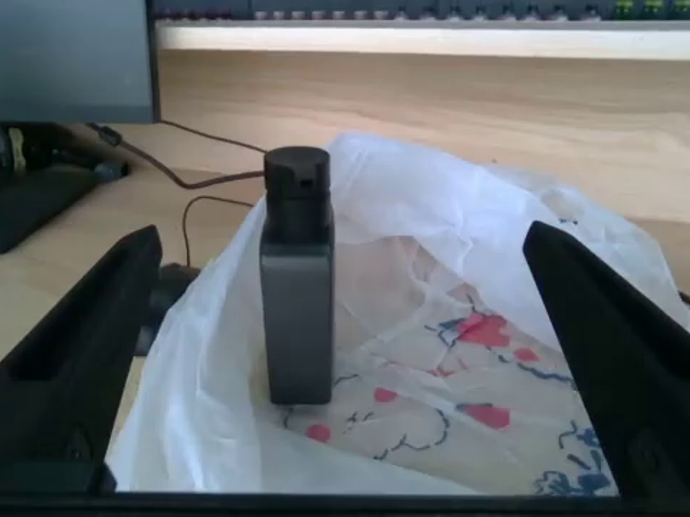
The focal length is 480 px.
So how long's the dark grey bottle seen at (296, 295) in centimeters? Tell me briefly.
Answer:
It measures roughly 14 centimeters.
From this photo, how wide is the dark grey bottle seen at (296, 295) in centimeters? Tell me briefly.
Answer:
Roughly 4 centimeters.
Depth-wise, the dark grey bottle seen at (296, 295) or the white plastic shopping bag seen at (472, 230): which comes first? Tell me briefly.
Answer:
The dark grey bottle, by the look of it.
